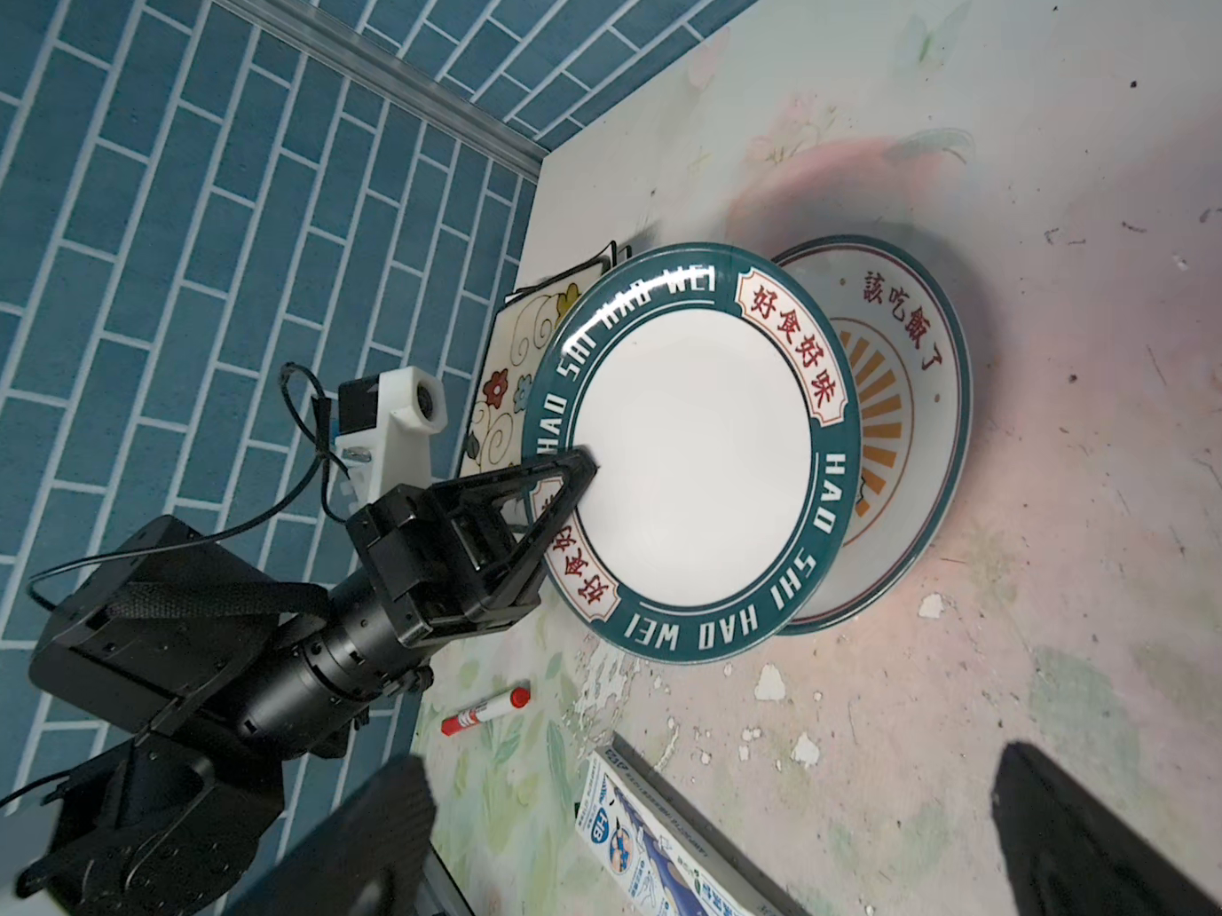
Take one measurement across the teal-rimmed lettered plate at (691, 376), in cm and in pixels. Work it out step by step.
Actual size ≈ 17.1 cm
Edges: (652, 252), (738, 651)
Size in pixels = sqrt((738 - 652)^2 + (651 - 252)^2) = 408 px
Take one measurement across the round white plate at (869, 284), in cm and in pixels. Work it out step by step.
Actual size ≈ 17.5 cm
Edges: (874, 238), (878, 597)
Size in pixels = sqrt((878 - 874)^2 + (597 - 238)^2) = 359 px
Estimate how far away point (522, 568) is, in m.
0.278
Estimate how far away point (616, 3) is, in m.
0.544
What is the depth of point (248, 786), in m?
0.263
